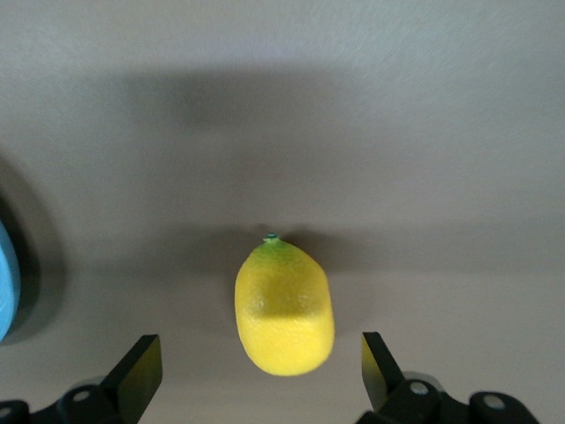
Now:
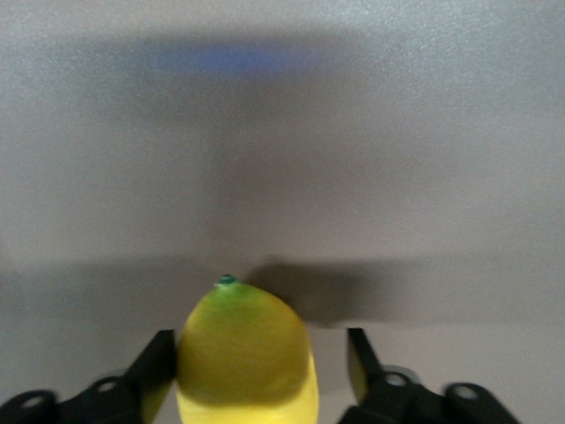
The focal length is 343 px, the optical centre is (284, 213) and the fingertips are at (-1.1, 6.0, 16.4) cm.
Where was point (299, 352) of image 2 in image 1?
[322, 286]
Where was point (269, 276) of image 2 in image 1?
[295, 238]
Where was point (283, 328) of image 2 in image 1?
[311, 269]
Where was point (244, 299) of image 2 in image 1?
[284, 249]
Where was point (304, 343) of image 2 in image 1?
[325, 282]
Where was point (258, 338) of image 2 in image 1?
[294, 272]
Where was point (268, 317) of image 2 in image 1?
[301, 261]
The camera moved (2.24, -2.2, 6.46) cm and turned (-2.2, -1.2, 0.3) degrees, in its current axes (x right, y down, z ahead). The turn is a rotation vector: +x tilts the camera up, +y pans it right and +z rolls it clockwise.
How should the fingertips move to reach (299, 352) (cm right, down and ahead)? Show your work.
In image 1: (322, 286)
Lens distortion: small
With the camera's turn undone = (322, 286) rotated by (2.2, 1.2, -0.3) degrees = (329, 272)
Shift in y = 272 - 352 = -80 px
Pixels from centre = 272 - 213 = 59 px
Depth = (focal length * move down - pixels from centre * move ahead) / shift = (343 * (-2.2) - 59 * 6.46) / (-80) = (-754.6 - 381.14) / (-80) = -1135.74 / (-80) = 14.2 cm
Right of the camera = (x - centre x) * depth / focal length = (299 - 284) * 14.2 / 343 = 0.6 cm
Down from the camera = (y - centre y) * depth / focal length = (352 - 213) * 14.2 / 343 = 5.8 cm
From the fingertips = (right, down, depth) - fingertips = (0.6, 5.8, 14.2) - (-1.1, 6.0, 16.4) = (1.7, -0.2, -2.2) cm
If I closed now, would that point be between the fingertips? yes
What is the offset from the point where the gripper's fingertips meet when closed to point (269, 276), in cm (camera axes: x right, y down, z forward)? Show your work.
In image 1: (295, 238)
Lens distortion: small
With the camera's turn undone = (295, 238) rotated by (2.2, 1.2, -0.3) degrees = (302, 225)
Shift in y = 225 - 276 = -51 px
Pixels from centre = 225 - 213 = 12 px
Depth = (focal length * move down - pixels from centre * move ahead) / shift = (343 * (-2.2) - 12 * 6.46) / (-51) = (-754.6 - 77.52) / (-51) = -832.12 / (-51) = 16.3 cm
Right of the camera = (x - centre x) * depth / focal length = (269 - 284) * 16.3 / 343 = -0.7 cm
Down from the camera = (y - centre y) * depth / focal length = (276 - 213) * 16.3 / 343 = 3.0 cm
From the fingertips = (right, down, depth) - fingertips = (-0.7, 3.0, 16.3) - (-1.1, 6.0, 16.4) = (0.4, -3.0, -0.1) cm
If I closed now, would that point be between the fingertips? no
